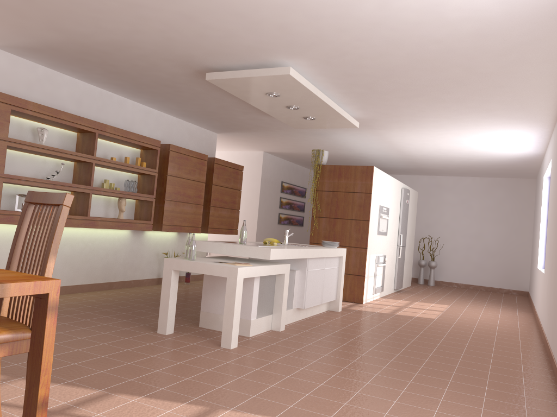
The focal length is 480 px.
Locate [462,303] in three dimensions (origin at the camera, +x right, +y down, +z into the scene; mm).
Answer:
(3022, 1572, 7941)

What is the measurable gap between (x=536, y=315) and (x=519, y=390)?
4.01 metres

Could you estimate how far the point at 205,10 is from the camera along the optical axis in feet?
11.3

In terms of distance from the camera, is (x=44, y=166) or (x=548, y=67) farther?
(x=44, y=166)

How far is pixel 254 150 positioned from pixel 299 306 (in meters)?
5.08

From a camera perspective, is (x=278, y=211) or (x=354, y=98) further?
(x=278, y=211)

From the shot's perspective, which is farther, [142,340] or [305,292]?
[305,292]

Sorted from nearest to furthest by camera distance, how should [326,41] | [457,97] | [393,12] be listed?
[393,12], [326,41], [457,97]

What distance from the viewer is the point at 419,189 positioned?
1130 centimetres

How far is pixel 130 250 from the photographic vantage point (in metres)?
6.53

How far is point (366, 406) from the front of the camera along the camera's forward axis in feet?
9.15

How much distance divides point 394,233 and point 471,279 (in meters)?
3.31

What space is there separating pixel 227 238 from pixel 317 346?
6005mm

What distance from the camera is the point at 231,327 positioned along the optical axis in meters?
3.81

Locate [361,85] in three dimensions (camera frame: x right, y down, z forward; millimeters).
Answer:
(840, -1247, 4883)

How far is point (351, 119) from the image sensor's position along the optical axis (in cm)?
592

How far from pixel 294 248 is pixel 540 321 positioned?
3.53 m

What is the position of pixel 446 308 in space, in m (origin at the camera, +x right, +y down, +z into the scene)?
(2.51, 1.50, 7.20)

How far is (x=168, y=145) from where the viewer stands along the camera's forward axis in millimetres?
6578

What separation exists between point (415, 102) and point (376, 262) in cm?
288

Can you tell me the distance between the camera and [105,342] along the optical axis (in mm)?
3688

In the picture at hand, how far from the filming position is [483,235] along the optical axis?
10624mm

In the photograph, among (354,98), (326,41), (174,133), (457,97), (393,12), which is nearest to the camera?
(393,12)
